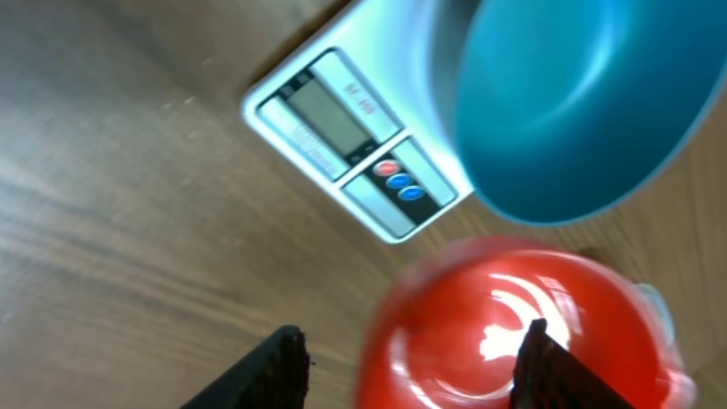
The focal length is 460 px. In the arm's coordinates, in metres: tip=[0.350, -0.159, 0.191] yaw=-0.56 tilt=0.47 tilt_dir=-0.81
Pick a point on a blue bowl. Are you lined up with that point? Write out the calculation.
Blue bowl: at (604, 74)
Spot straight below the gripper: (252, 69)
Offset right in the picture ≈ 0.199 m
Offset up in the picture ≈ -0.014 m
Picture right, in the arm's axes = (cos(yaw), sin(yaw)) = (cos(-0.56), sin(-0.56)) = (0.847, -0.531)
Picture up, in the arm's axes = (-sin(yaw), cos(yaw)) = (0.531, 0.847)
Move = offset right × picture right + offset up × picture up = 0.199 × (0.847, -0.531) + (-0.014) × (0.531, 0.847) = (0.161, -0.118) m
Goal = tip + move = (0.350, -0.159) + (0.161, -0.118) = (0.511, -0.277) m
Distance to move = √(0.161² + (-0.118)²) = 0.200 m
Lined up (within 0.02 m)? 0.200 ≥ 0.02, so no
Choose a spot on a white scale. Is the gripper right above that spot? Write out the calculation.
White scale: at (347, 131)
Spot straight below the gripper: (252, 69)
Offset right in the picture ≈ 0.043 m
Offset up in the picture ≈ -0.037 m
Picture right, in the arm's axes = (cos(yaw), sin(yaw)) = (cos(-0.56), sin(-0.56)) = (0.847, -0.531)
Picture up, in the arm's axes = (-sin(yaw), cos(yaw)) = (0.531, 0.847)
Move = offset right × picture right + offset up × picture up = 0.043 × (0.847, -0.531) + (-0.037) × (0.531, 0.847) = (0.017, -0.054) m
Goal = tip + move = (0.350, -0.159) + (0.017, -0.054) = (0.367, -0.213) m
Distance to move = √(0.017² + (-0.054)²) = 0.057 m
Lined up (within 0.02 m)? 0.057 ≥ 0.02, so no
